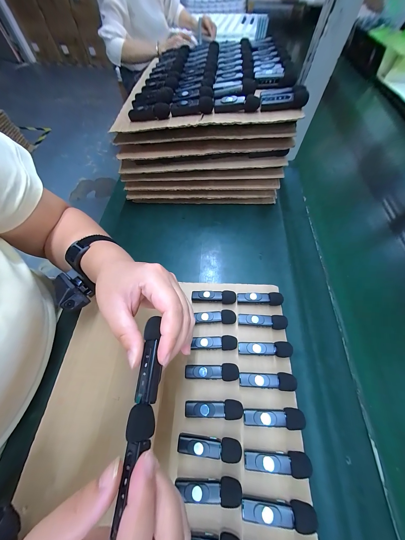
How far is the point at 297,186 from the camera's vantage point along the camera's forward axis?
39.5 cm

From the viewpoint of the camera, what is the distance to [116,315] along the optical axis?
16.6 centimetres

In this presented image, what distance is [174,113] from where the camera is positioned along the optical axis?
0.979ft

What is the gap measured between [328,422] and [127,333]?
0.795ft

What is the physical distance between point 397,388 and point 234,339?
0.24 meters

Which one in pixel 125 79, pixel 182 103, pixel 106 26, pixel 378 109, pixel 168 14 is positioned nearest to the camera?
pixel 182 103

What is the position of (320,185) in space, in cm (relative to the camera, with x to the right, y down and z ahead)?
(78.2, -56.4, 127.6)

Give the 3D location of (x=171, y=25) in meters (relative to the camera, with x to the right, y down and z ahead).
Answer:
(-0.185, -1.482, 1.163)

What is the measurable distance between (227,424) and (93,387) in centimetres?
17.0

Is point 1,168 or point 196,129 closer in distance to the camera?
point 1,168

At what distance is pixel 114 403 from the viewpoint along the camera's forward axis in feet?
0.76

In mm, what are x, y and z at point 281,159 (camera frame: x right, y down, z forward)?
(135, -187, 327)

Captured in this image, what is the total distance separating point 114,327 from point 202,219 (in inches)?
10.62

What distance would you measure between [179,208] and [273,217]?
0.19 meters

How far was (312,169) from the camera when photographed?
1215mm

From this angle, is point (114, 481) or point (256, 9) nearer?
point (114, 481)

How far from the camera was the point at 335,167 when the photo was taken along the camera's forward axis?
113.0 centimetres

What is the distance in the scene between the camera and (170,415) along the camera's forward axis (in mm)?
221

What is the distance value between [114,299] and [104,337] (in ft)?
0.44

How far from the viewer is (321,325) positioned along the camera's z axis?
0.907ft

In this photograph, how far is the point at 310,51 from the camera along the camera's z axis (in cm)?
29.6

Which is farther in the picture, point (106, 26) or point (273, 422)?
point (106, 26)

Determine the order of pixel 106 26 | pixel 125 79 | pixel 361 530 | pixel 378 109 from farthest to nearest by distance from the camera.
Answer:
pixel 125 79 > pixel 106 26 > pixel 378 109 > pixel 361 530
